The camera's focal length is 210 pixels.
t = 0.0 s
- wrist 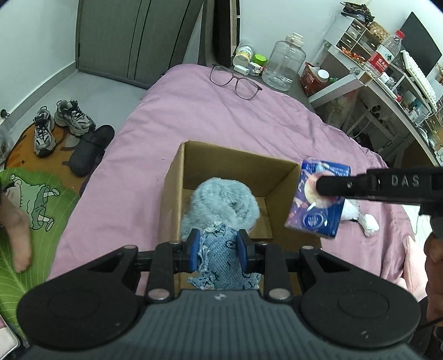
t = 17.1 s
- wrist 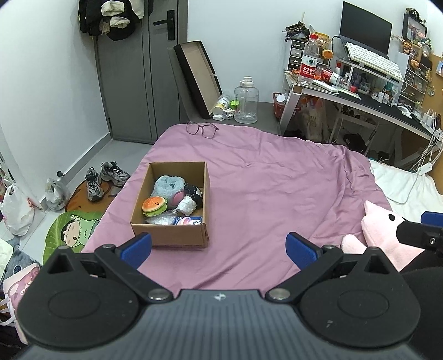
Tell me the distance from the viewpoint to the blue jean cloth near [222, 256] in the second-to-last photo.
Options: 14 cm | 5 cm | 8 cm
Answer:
14 cm
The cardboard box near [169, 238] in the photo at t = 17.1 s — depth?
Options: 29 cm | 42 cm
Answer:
42 cm
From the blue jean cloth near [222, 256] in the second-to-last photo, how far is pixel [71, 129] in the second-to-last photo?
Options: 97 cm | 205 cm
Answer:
97 cm
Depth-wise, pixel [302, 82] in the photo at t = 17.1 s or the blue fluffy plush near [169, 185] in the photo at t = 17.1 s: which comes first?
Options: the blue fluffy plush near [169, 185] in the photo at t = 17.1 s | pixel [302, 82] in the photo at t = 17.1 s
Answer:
the blue fluffy plush near [169, 185] in the photo at t = 17.1 s
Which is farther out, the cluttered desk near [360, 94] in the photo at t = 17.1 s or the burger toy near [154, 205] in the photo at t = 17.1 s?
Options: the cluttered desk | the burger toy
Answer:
the cluttered desk
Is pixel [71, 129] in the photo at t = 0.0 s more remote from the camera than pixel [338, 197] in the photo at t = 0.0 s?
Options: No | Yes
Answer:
Yes
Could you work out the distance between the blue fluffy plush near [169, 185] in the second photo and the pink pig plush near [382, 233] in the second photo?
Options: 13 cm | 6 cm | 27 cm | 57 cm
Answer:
57 cm
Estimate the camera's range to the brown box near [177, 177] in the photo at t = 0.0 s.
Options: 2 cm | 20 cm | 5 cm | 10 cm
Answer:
20 cm
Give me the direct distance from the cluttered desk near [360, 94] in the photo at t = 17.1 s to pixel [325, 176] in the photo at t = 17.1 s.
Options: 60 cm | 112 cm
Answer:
60 cm
